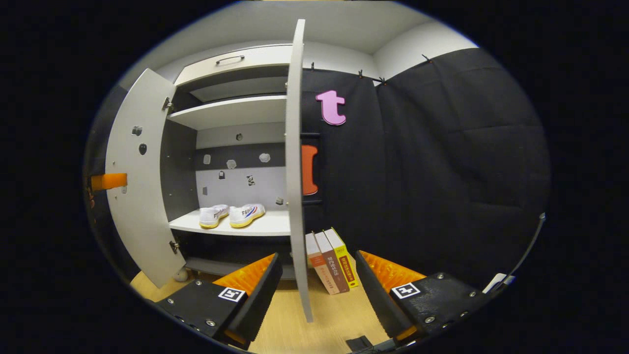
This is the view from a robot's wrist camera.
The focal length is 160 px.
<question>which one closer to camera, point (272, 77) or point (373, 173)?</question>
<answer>Point (272, 77)</answer>
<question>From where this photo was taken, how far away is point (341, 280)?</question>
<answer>485 mm</answer>
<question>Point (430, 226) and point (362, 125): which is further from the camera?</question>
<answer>Point (362, 125)</answer>
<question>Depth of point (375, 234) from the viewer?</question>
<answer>979 mm</answer>
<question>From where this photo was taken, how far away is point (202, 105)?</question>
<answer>381 mm</answer>
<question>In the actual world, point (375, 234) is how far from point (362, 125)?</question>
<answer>851 mm</answer>
